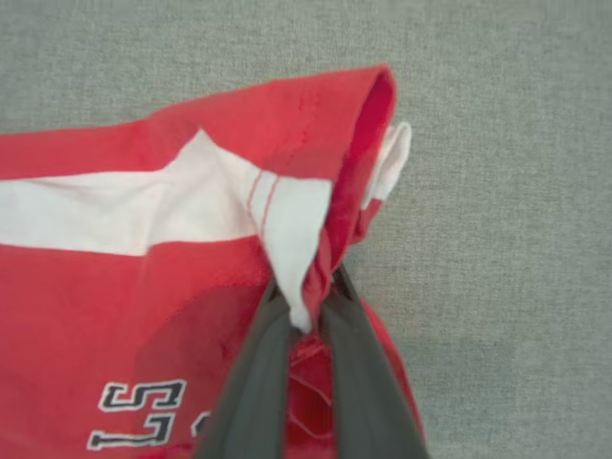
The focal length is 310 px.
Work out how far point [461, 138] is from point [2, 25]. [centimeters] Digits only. 20.6
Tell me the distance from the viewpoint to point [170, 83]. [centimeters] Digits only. 12.9
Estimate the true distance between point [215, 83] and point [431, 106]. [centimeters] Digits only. 9.3
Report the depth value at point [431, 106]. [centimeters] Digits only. 13.7
